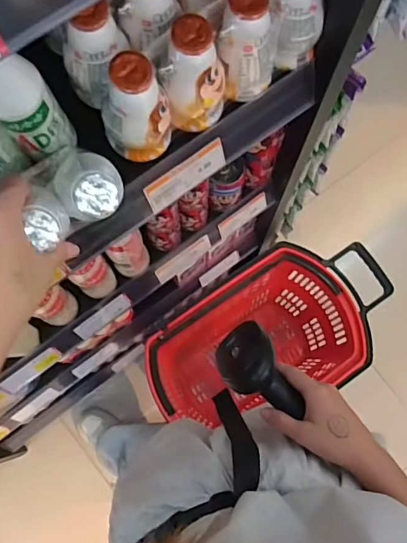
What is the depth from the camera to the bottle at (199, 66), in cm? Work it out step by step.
Opposite edges: (195, 13), (194, 133)
Physical span across the line of sight ≈ 10.6 cm
Span in the image = √((195 − 194)² + (133 − 13)²) = 120 px
Focal length ≈ 470 px
Depth = focal length × physical span ÷ span in the image = 470 × 10.6 ÷ 120 = 41.5 cm
